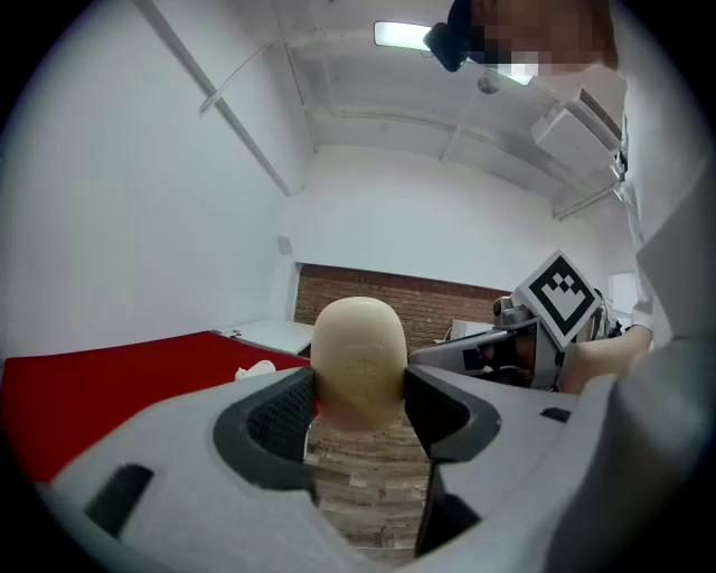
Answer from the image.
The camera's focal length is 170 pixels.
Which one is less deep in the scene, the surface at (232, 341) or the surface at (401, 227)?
the surface at (232, 341)
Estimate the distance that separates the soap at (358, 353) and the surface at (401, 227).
2.04 m
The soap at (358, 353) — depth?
0.08 m
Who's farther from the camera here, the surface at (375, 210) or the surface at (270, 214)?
the surface at (375, 210)
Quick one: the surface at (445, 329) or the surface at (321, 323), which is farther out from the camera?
the surface at (445, 329)
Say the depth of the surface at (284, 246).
1.80 m
